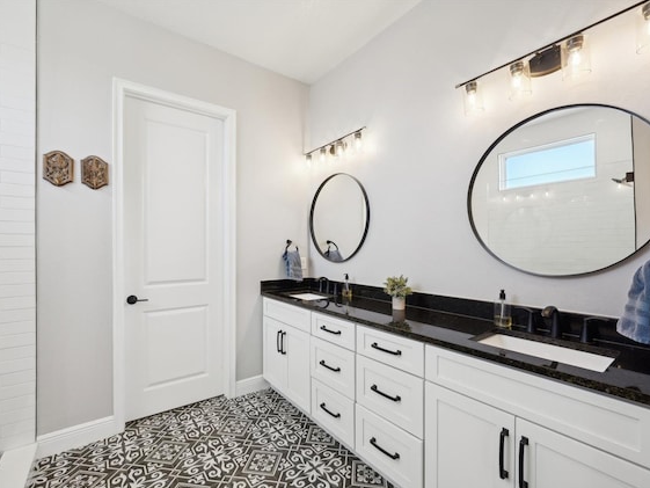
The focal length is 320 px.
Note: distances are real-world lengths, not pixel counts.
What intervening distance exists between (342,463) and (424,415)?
2.43 ft

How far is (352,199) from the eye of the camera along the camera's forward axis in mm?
2660

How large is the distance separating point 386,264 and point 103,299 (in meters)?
2.01

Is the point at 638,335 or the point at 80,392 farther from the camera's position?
the point at 80,392

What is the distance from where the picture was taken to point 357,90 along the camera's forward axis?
2.65 m

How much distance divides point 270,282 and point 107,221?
1.36 meters

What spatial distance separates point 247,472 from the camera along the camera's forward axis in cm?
180

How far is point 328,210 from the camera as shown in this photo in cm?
291

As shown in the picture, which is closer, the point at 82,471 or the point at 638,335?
the point at 638,335

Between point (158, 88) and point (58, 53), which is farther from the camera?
point (158, 88)

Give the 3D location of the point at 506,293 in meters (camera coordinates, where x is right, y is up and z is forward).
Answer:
(0.99, -0.27, 1.73)

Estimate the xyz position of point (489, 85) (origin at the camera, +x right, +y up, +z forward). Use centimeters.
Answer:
(93, 90, 181)

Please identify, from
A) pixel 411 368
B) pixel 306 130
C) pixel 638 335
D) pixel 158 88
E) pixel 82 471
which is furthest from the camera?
pixel 306 130

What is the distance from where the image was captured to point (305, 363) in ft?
7.38

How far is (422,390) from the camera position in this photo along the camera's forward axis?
149 centimetres

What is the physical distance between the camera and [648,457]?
2.98ft

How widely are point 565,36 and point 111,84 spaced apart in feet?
8.86

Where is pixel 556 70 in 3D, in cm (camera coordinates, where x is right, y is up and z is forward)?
(110, 83, 152)

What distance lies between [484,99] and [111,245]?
2.56 m

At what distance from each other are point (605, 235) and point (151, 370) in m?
2.92

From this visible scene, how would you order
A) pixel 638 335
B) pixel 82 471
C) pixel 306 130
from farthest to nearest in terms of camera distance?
pixel 306 130 → pixel 82 471 → pixel 638 335

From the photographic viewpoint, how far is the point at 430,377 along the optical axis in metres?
1.46

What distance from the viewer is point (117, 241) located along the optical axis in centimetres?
217
